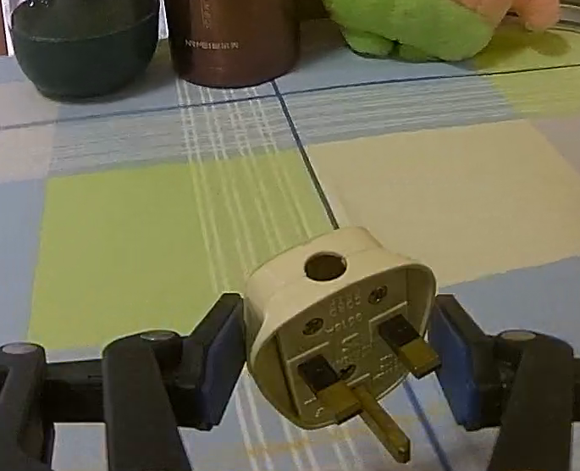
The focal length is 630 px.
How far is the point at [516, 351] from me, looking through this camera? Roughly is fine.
10 centimeters
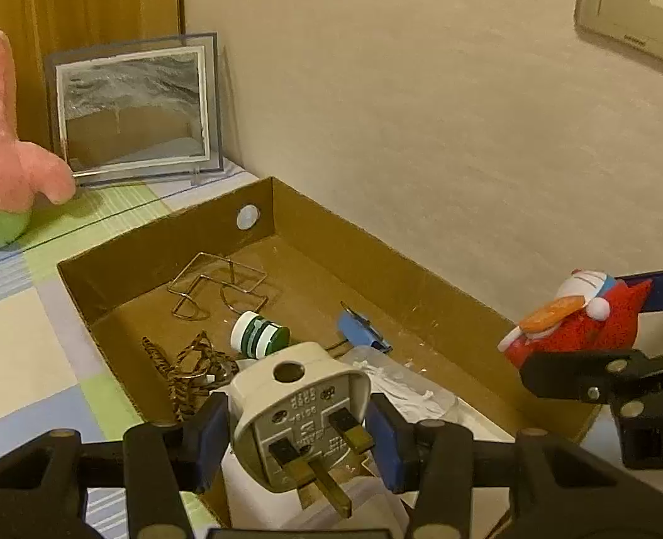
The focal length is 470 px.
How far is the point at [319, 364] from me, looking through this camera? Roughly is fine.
14 centimeters
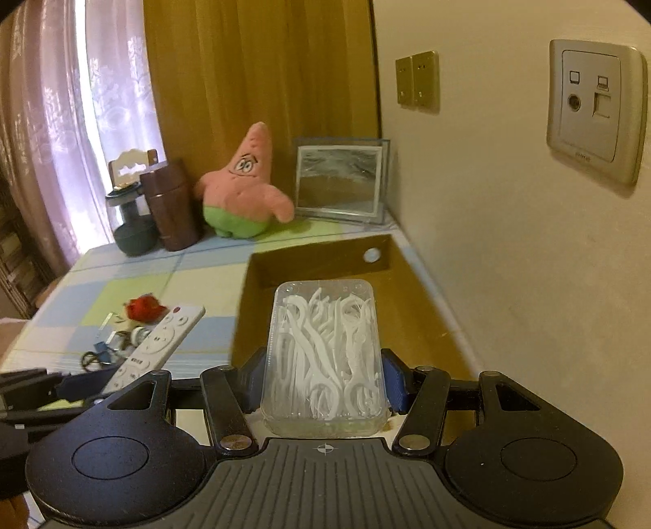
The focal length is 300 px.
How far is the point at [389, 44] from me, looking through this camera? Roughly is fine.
44 centimeters
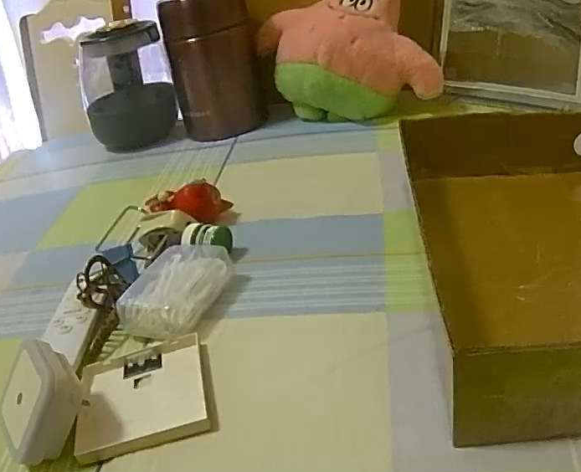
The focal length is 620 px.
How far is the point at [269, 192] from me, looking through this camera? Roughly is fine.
63 centimeters
